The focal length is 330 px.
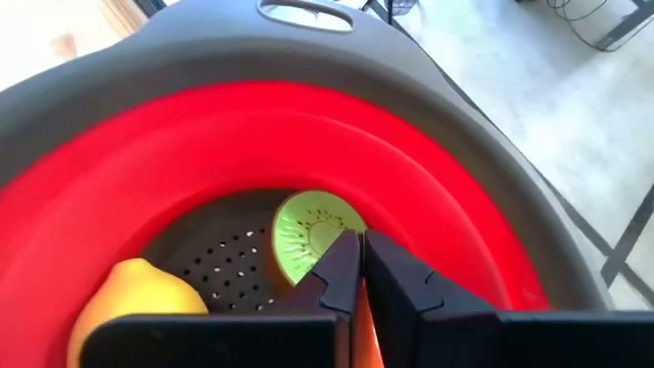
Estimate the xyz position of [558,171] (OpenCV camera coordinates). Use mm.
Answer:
(1096, -66, 1609)

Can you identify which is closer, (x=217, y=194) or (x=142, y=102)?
(x=142, y=102)

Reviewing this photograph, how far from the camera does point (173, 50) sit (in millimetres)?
100

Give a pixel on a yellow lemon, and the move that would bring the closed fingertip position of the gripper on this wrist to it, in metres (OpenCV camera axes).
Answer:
(143,291), offset (-0.074, 0.017, 0.000)

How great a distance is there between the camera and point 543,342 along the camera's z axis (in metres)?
0.036

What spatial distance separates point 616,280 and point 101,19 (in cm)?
193.8

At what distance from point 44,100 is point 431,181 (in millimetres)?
129

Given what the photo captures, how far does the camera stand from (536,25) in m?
2.063

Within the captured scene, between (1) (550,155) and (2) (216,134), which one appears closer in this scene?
(2) (216,134)

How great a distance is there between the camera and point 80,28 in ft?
1.085

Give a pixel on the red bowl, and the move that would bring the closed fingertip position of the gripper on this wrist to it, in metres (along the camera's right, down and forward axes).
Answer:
[429, 194], offset (0.030, -0.014, 0.032)

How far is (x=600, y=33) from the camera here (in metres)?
2.121

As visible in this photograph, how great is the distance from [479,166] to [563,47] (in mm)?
2506

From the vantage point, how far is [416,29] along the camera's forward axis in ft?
5.740

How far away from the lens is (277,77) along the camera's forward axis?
118mm

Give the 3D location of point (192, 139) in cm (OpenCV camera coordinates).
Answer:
(-5.2, -1.7, 12.2)

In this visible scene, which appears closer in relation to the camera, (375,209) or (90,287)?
(90,287)

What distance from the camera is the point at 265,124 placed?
5.16 inches

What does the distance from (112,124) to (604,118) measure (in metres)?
2.424

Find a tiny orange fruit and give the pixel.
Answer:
(357, 332)
